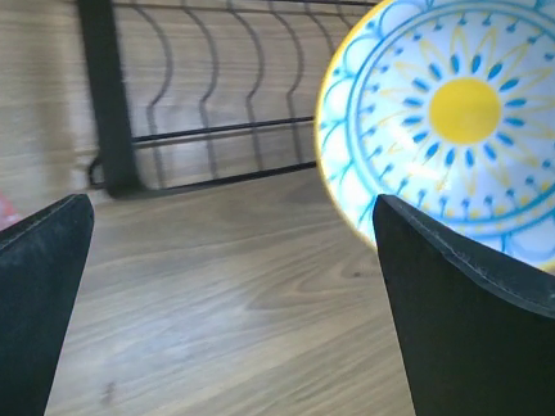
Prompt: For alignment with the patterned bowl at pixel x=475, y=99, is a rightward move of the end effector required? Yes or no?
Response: yes

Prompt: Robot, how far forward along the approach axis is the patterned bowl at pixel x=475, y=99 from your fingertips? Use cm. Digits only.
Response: 8

